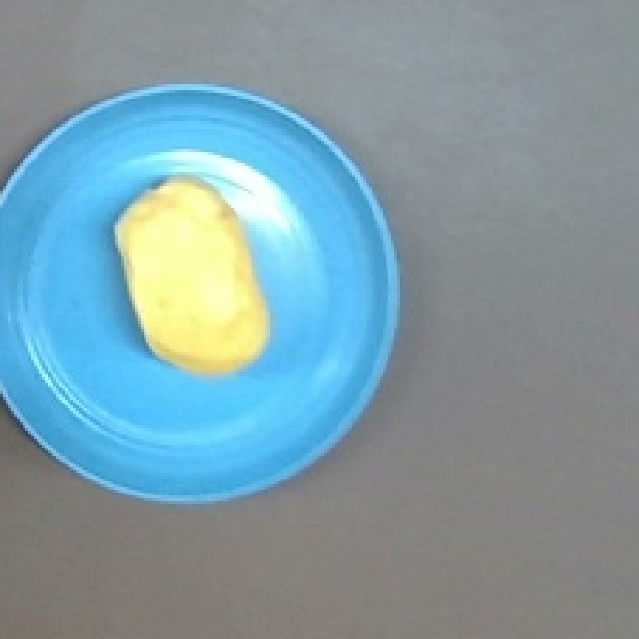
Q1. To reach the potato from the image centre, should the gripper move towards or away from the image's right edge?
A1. away from

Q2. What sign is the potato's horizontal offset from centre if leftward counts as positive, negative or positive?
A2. positive

